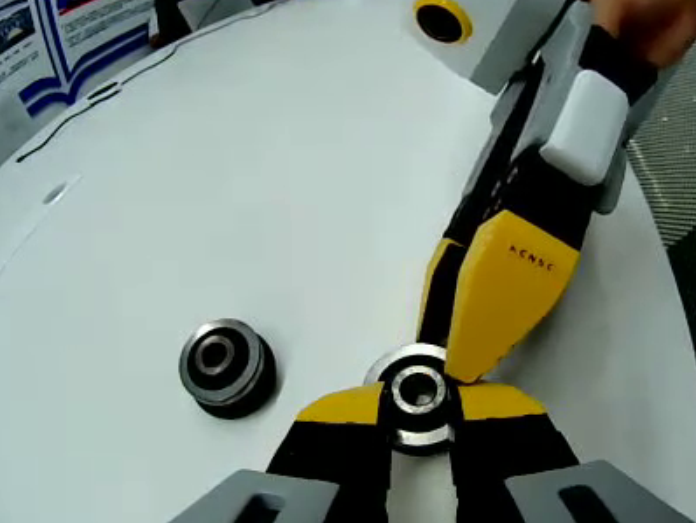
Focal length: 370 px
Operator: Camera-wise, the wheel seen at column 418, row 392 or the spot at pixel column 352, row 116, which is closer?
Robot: the wheel seen at column 418, row 392
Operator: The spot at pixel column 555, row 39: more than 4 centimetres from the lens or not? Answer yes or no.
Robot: yes
